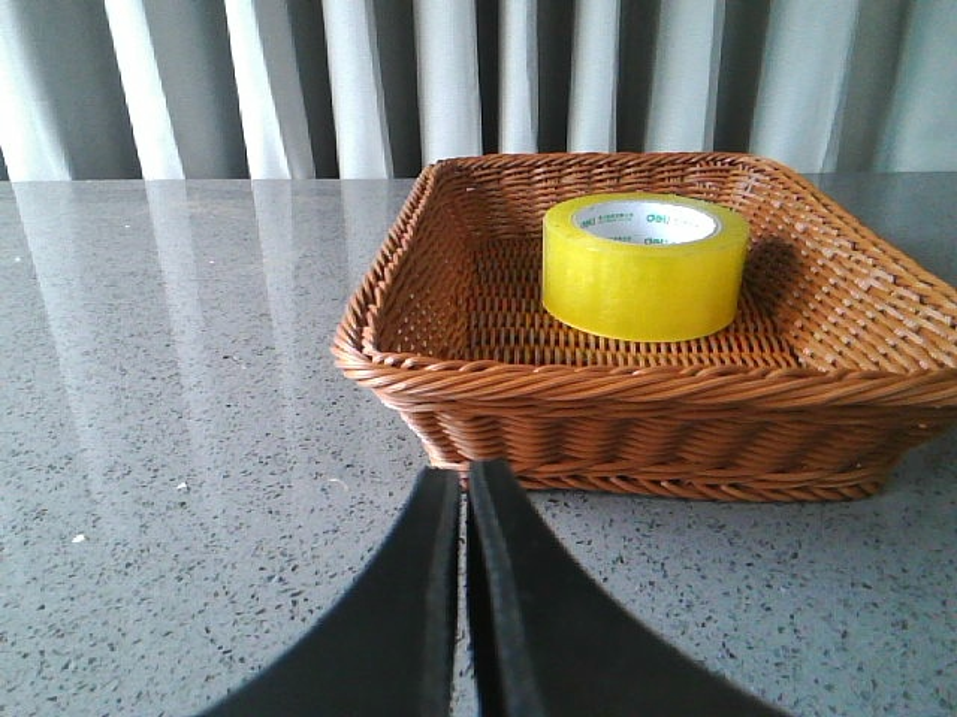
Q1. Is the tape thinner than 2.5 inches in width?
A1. Nope

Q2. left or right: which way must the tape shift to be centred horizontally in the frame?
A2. Left

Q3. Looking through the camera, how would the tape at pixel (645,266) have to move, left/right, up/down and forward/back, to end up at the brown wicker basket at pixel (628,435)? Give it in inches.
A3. Left: 1.2 inches, down: 2.8 inches, back: 4.3 inches

